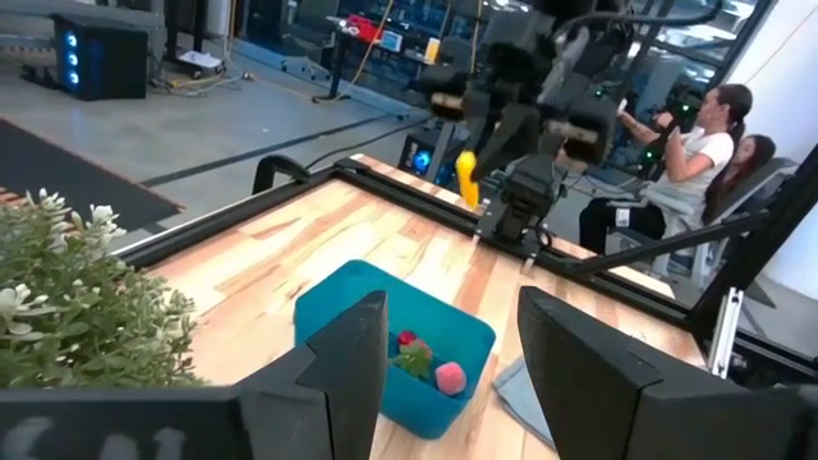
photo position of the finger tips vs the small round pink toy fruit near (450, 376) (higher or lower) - Higher.
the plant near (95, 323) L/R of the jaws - Left.
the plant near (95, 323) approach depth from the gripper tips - 6.2 centimetres.
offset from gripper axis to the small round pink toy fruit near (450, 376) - Right by 2.7 centimetres / down by 22.7 centimetres.
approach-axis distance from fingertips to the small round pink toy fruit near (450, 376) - 25.3 centimetres.
